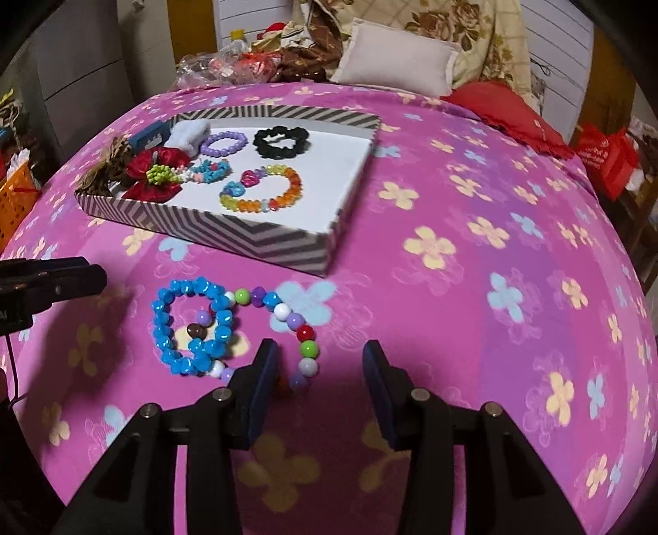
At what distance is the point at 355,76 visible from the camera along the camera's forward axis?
0.628m

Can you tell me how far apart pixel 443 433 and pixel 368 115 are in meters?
0.313

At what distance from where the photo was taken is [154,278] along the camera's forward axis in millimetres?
158

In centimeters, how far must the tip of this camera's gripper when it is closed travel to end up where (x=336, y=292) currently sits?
3.8

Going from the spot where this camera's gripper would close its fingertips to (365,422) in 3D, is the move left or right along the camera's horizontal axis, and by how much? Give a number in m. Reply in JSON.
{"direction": "right", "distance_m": 0.022}

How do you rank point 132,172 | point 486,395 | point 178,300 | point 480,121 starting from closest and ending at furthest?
1. point 486,395
2. point 178,300
3. point 132,172
4. point 480,121

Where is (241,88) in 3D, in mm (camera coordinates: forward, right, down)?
(550, -221, -563)

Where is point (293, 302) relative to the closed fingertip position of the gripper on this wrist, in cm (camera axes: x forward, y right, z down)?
(1.8, -1.5, -2.4)

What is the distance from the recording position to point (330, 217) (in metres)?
0.188

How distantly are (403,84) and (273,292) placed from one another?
837 millimetres

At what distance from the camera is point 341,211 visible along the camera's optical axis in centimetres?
14.6

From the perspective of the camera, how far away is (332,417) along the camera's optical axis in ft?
0.358

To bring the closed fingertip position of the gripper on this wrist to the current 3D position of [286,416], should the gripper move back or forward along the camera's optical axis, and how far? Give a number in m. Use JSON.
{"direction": "back", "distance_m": 0.020}

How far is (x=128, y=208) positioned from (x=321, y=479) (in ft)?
0.778

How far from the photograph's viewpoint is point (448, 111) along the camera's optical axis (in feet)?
1.334

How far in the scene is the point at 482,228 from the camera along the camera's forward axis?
18.7 centimetres

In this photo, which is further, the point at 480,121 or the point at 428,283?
the point at 480,121

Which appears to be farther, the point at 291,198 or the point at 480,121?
the point at 480,121

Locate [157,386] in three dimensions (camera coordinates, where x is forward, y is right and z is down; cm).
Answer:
(11.4, -9.2, 6.0)

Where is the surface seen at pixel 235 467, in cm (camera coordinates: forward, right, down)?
(9.2, -3.9, 9.0)

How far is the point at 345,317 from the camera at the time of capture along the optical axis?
14.1 centimetres

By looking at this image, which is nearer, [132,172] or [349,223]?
[349,223]

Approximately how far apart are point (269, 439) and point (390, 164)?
0.267 metres

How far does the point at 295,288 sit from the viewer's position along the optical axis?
15.2cm

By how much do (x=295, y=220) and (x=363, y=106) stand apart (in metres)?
0.349

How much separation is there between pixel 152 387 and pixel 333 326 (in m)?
0.113

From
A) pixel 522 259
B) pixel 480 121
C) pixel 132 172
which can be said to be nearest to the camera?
pixel 522 259
